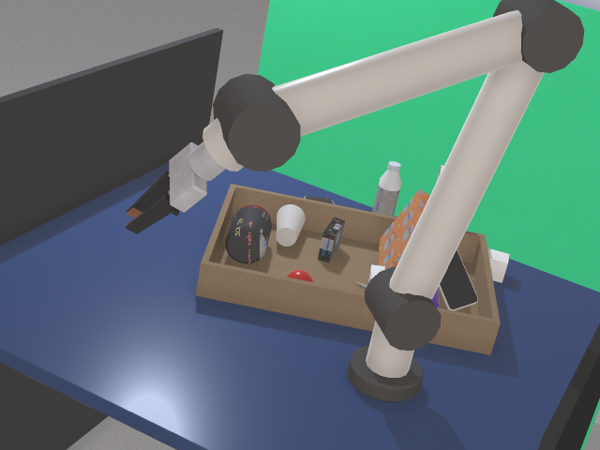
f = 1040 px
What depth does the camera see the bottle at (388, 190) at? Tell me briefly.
Somewhere near 2.49 metres.
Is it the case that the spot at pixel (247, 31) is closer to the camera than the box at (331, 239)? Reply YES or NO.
NO
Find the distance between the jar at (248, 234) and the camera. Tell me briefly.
Maybe 2.18 metres.
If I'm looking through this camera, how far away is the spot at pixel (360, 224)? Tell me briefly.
About 2.39 metres.
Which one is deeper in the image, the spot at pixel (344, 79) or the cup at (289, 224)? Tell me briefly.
The cup at (289, 224) is the more distant one.
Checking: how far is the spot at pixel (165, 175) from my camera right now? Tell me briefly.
Depth: 1.58 metres.
